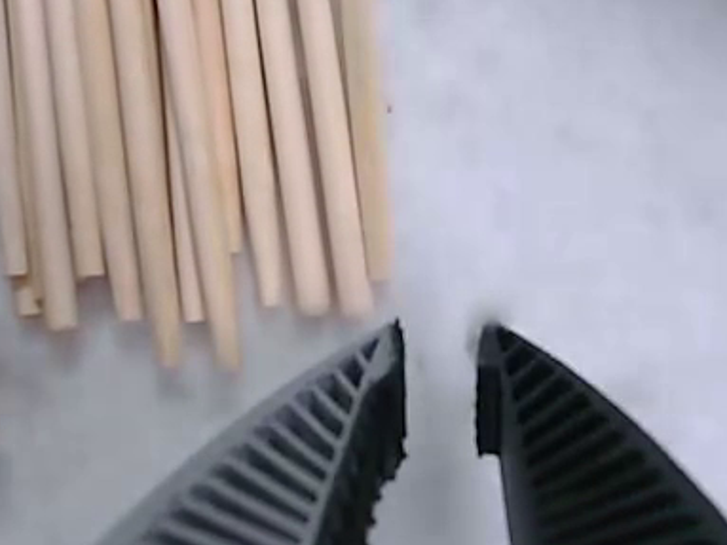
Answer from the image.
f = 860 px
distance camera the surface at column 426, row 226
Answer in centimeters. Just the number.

16.7

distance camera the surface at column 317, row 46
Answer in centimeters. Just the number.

16.0

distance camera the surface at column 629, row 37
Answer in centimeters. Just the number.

15.7

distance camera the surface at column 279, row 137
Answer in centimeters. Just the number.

16.3

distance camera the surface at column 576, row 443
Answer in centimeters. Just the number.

10.8

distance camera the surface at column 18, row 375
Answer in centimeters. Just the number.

18.5

